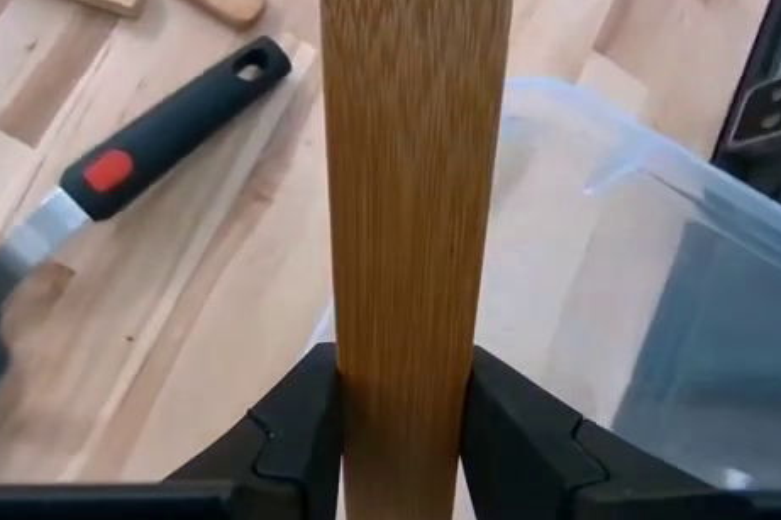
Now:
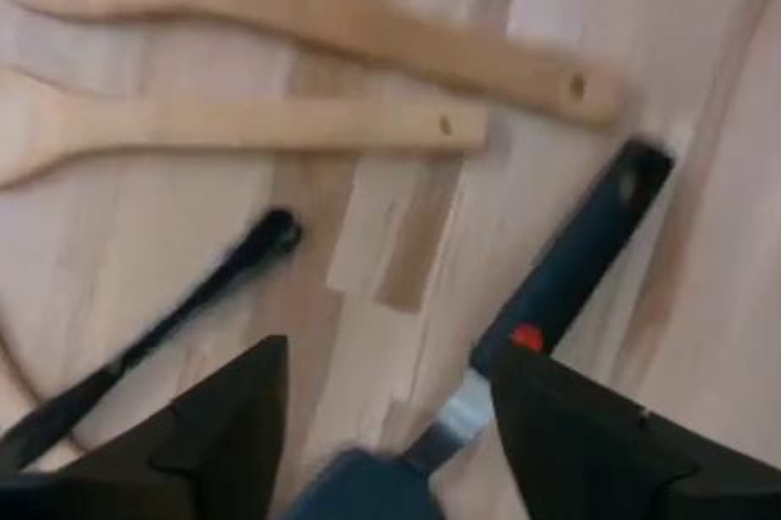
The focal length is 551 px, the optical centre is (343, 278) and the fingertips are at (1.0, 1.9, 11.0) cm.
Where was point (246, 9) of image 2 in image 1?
out of view
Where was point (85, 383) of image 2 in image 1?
out of view
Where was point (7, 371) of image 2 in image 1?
out of view
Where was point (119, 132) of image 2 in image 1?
out of view
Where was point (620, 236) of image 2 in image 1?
[234, 106]
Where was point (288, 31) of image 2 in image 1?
out of view
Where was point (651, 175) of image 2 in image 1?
[267, 65]
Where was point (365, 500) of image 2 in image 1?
out of view
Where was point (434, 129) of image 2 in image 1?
out of view
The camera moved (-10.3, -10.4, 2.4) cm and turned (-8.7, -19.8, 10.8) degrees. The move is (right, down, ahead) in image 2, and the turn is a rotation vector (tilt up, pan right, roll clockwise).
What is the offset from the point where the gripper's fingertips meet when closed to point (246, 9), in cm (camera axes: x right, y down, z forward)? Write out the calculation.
Match in image 1: out of view, so can't triangulate
Estimated depth ≈ 25.8 cm
Right of the camera = (x − centre x) × depth / focal length = (246 − 343) × 25.8 / 551 = -4.5 cm
Down from the camera = (y − centre y) × depth / focal length = (9 − 278) × 25.8 / 551 = -12.6 cm
Offset = (right, down, depth) − fingertips = (-4.5, -12.6, 25.8) − (1.0, 1.9, 11.0) = (-5.5, -14.5, 14.8) cm
Between the fingers? no
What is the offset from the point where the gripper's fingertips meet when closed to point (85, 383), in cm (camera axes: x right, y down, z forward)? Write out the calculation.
Match in image 1: out of view, so can't triangulate
Estimated depth ≈ 28.0 cm
Right of the camera = (x − centre x) × depth / focal length = (85 − 343) × 28.0 / 551 = -13.1 cm
Down from the camera = (y − centre y) × depth / focal length = (383 − 278) × 28.0 / 551 = 5.3 cm
Offset = (right, down, depth) − fingertips = (-13.1, 5.3, 28.0) − (1.0, 1.9, 11.0) = (-14.1, 3.4, 17.0) cm
Between the fingers? no
